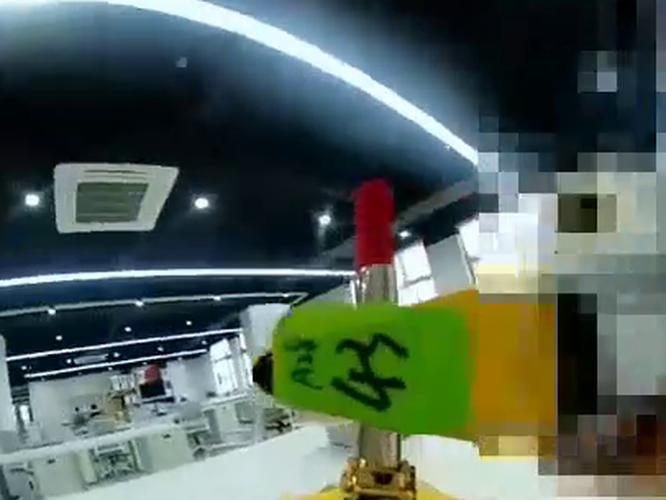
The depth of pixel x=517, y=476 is 14.6 in.
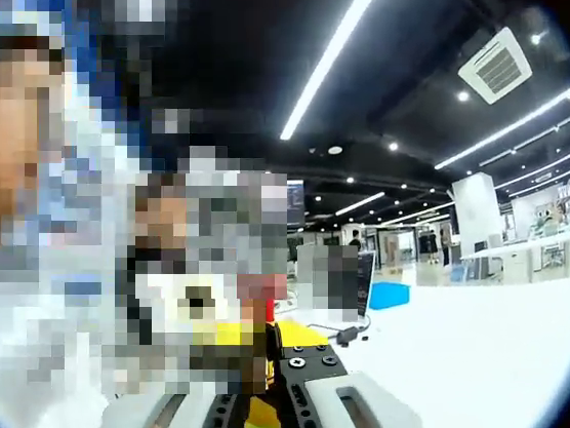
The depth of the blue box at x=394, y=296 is 35.3 in.
